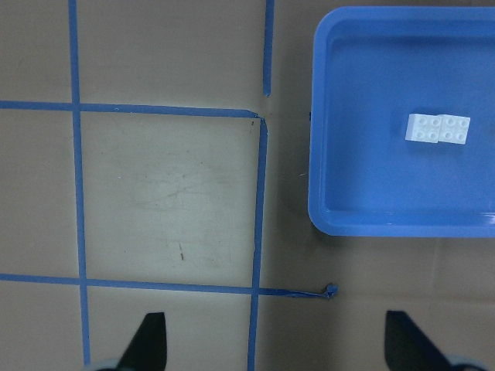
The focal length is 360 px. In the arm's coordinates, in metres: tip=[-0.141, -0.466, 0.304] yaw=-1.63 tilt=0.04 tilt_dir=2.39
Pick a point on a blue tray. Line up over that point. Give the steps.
Blue tray: at (389, 63)
Spot straight below the gripper: (266, 196)
Offset right in the image ≈ 0.151 m
Offset up in the image ≈ 0.163 m
Image right, in the arm's axes = (cos(yaw), sin(yaw)) = (cos(-1.63), sin(-1.63)) = (-0.059, -0.998)
Image up, in the arm's axes = (-sin(yaw), cos(yaw)) = (0.998, -0.059)
Move = offset right * image right + offset up * image up = 0.151 * (-0.059, -0.998) + 0.163 * (0.998, -0.059) = (0.154, -0.160) m
New position = tip + move = (-0.141, -0.466) + (0.154, -0.160) = (0.013, -0.626) m
Distance to move = sqrt(0.154^2 + (-0.160)^2) = 0.222 m
Lined up to begin with (within 0.02 m)? 0.222 >= 0.02, so no
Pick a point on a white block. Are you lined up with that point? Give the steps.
White block: at (423, 127)
Spot straight below the gripper: (266, 196)
Offset right in the image ≈ 0.188 m
Offset up in the image ≈ 0.086 m
Image right, in the arm's axes = (cos(yaw), sin(yaw)) = (cos(-1.63), sin(-1.63)) = (-0.059, -0.998)
Image up, in the arm's axes = (-sin(yaw), cos(yaw)) = (0.998, -0.059)
Move = offset right * image right + offset up * image up = 0.188 * (-0.059, -0.998) + 0.086 * (0.998, -0.059) = (0.075, -0.193) m
New position = tip + move = (-0.141, -0.466) + (0.075, -0.193) = (-0.066, -0.659) m
Distance to move = sqrt(0.075^2 + (-0.193)^2) = 0.207 m
Lined up (within 0.02 m)? 0.207 >= 0.02, so no
